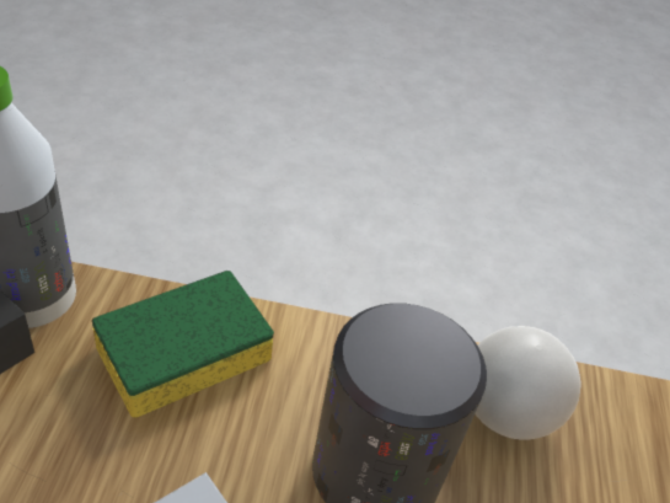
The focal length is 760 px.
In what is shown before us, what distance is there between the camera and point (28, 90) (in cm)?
202.8

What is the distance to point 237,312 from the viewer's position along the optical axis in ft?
1.541

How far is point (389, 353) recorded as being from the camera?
358 millimetres

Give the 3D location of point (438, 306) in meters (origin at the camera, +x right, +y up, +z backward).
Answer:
(0.223, -0.120, -1.641)

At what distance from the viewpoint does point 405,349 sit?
36.1cm

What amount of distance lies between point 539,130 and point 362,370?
6.415 feet

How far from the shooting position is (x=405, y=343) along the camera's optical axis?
0.363 metres

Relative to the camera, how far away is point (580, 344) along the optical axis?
161.2 cm

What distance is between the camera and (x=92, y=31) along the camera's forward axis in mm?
2281

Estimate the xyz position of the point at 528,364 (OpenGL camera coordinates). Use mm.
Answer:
(107, -63, -423)

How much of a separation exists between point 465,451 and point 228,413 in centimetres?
14.4

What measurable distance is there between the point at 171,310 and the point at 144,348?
0.108 ft

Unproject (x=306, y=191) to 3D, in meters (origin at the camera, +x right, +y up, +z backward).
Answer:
(-0.070, 0.148, -1.865)

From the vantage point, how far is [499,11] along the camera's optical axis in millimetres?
2687

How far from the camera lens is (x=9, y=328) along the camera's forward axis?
1.426ft
